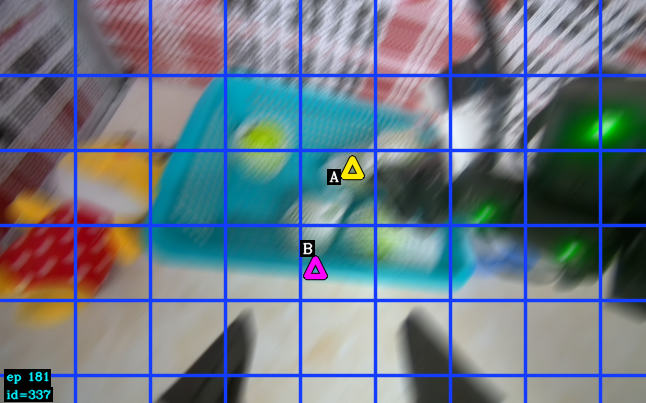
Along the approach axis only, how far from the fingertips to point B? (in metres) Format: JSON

{"result_m": 0.109}

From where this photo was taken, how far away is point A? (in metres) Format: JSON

{"result_m": 0.353}

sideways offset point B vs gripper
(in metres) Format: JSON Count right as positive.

{"right_m": -0.012}

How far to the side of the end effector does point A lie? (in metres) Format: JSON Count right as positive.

{"right_m": 0.041}

